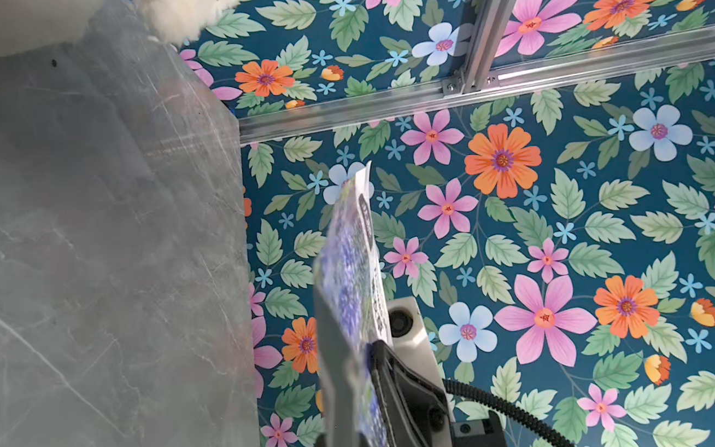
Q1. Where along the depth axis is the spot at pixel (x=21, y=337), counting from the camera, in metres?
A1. 0.215 metres.

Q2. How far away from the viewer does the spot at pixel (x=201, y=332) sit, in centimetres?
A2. 41.5 centimetres.

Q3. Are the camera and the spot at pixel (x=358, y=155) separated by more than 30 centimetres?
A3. Yes.

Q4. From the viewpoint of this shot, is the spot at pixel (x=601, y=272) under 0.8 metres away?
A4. Yes.

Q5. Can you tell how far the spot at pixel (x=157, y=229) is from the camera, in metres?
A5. 0.365 metres.

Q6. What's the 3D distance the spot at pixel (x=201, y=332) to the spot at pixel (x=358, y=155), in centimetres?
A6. 37.3 centimetres.

